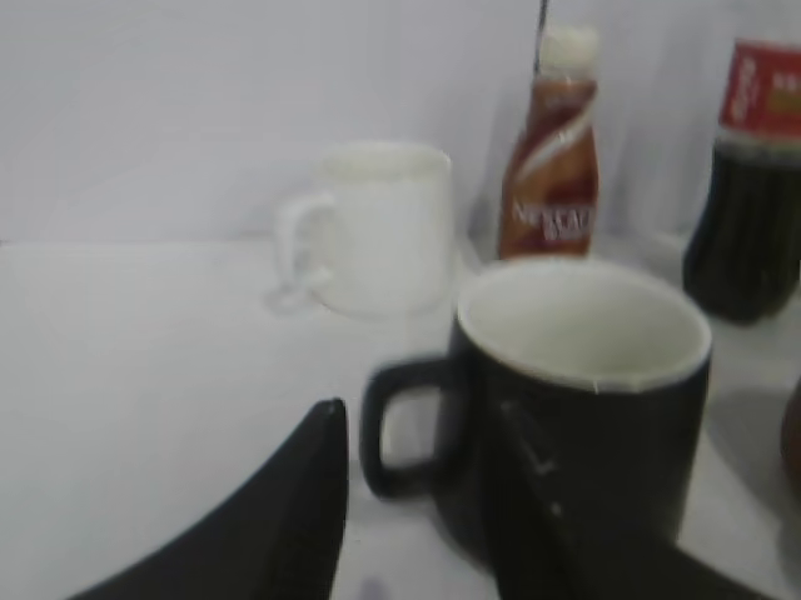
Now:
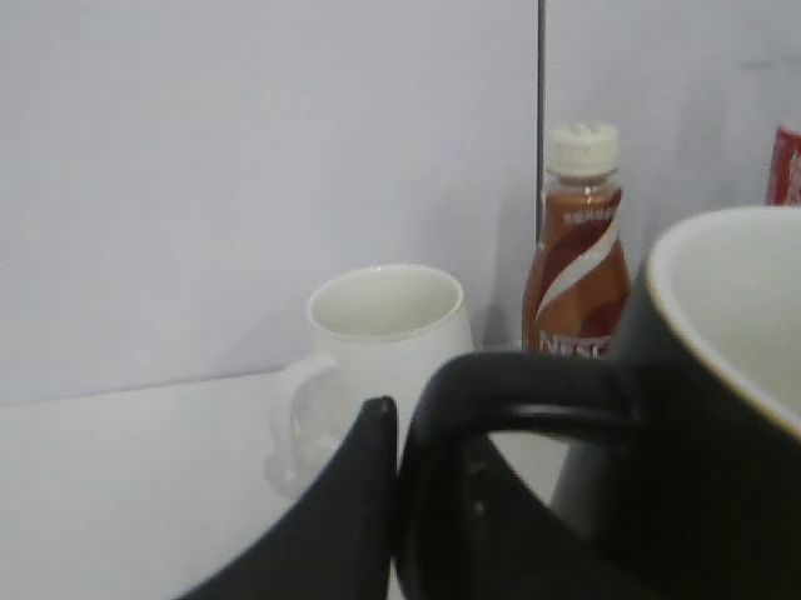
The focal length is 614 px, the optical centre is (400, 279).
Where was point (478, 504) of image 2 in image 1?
on the gripper
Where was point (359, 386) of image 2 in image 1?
[353, 226]
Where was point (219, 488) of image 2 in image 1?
[226, 308]
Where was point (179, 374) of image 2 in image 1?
[197, 229]
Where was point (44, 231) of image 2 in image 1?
[92, 79]
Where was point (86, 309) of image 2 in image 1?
[122, 157]
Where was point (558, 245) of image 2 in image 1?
[538, 126]
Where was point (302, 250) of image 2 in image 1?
[316, 127]
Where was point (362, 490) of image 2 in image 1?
on the gripper
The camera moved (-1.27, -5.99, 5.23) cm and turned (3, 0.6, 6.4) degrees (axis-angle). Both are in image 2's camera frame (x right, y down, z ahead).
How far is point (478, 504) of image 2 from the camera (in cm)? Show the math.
Match in image 1: it moves with the camera, so can't triangulate
Depth by eye ≈ 8.0 cm
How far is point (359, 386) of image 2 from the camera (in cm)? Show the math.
Match in image 1: (353, 226)
Lens distortion: small
With the camera's turn undone = (353, 226) rotated by (-3, -0.6, -6.4) degrees = (343, 264)
Parallax in y = 264 − 386 = -122 px
Pixels from centre = 264 − 279 = -15 px
Depth = (focal length × move down − pixels from centre × move ahead) ÷ parallax = (614 × (-5.99) − (-15) × 5.23) ÷ (-122) = (-3677.86 − (-78.45)) ÷ (-122) = -3599.41 ÷ (-122) = 29.5 cm
